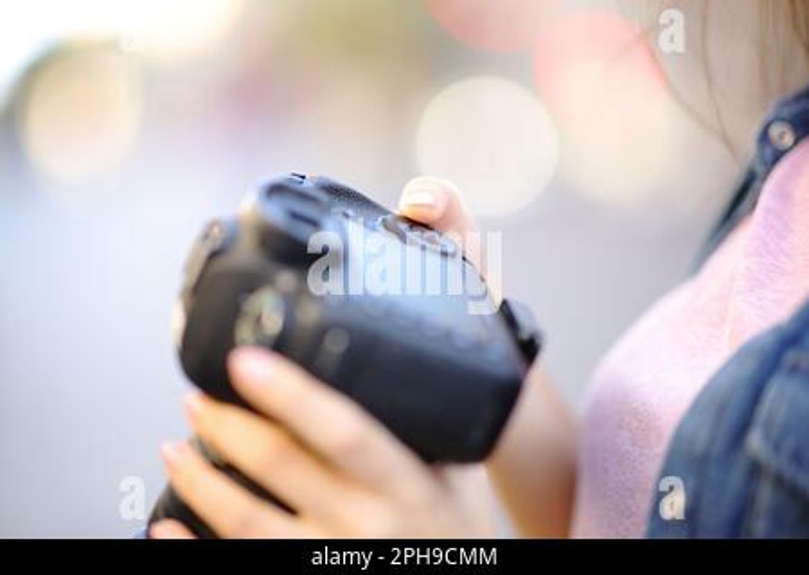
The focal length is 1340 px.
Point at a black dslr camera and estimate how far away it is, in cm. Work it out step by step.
Location: (355, 318)
Endpoints: (189, 261), (524, 376)
Apparent size = √((524 − 189)² + (376 − 261)²) = 354 px
Physical size ≈ 13.0 cm
Distance from the camera = focal length × physical size / apparent size = 1340 × 13.0 / 354 = 49.2 cm
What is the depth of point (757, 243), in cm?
66.5
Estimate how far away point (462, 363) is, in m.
0.49
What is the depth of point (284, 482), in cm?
50.1
